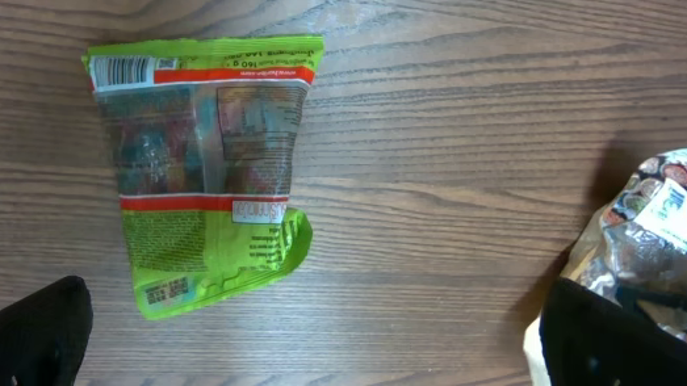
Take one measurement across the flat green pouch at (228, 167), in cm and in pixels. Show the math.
True size ≈ 15.4 cm
Opposite edges: (200, 39), (255, 288)
Apparent size = sqrt((255 - 200)^2 + (288 - 39)^2) = 255 px
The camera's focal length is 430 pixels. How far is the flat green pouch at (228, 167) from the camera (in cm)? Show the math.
Distance from the camera = focal length * true size / apparent size = 430 * 15.4 / 255 = 26.0 cm
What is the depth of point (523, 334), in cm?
36.5
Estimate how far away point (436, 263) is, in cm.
33.5
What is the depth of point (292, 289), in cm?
32.1
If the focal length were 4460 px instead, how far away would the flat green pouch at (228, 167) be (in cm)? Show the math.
Distance from the camera = focal length * true size / apparent size = 4460 * 15.4 / 255 = 269.3 cm
